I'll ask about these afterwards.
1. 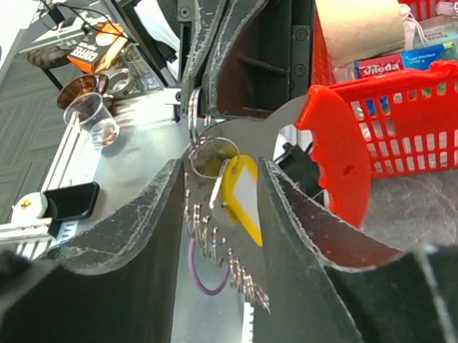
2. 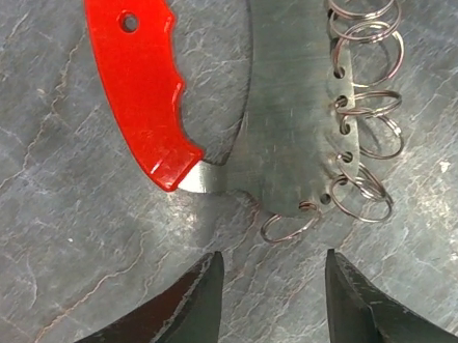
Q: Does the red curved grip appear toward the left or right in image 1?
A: right
